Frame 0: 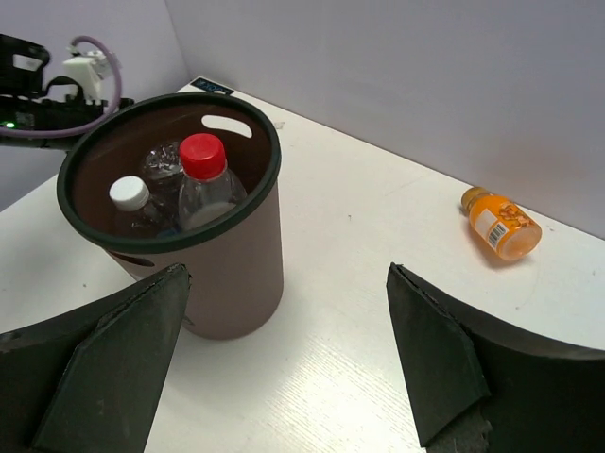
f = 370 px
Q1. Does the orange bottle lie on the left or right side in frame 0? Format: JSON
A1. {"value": "right"}

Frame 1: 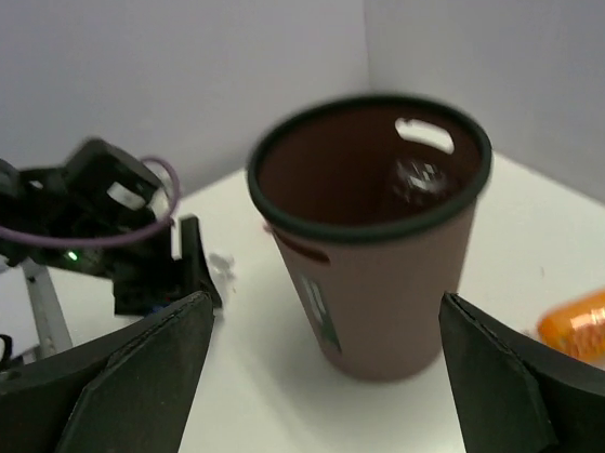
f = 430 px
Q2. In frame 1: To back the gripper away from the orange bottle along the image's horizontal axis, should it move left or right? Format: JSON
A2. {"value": "left"}

